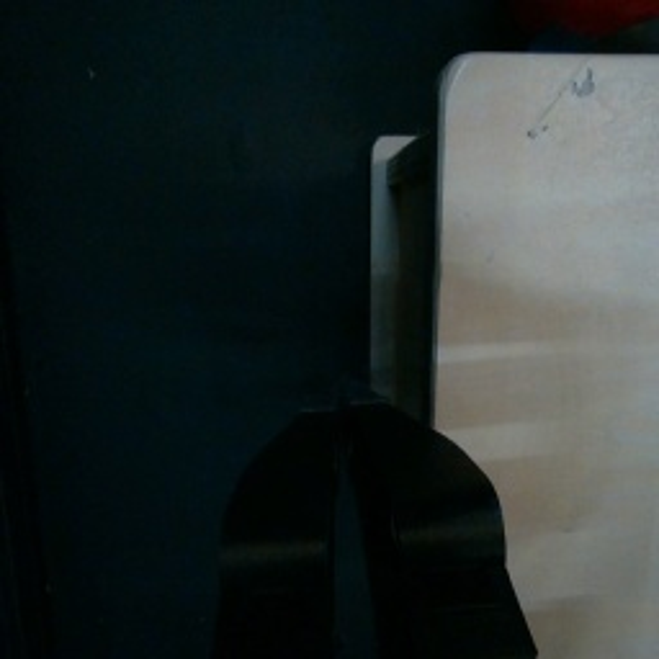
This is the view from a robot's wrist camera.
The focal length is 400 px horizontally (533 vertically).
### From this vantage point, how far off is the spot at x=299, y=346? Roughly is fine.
21 centimeters

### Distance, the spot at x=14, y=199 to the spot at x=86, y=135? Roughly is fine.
4 centimeters

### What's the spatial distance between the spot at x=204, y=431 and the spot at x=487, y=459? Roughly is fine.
15 centimeters

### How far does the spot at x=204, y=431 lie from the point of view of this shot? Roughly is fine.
21 centimeters

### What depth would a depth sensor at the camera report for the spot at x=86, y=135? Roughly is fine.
19 centimeters

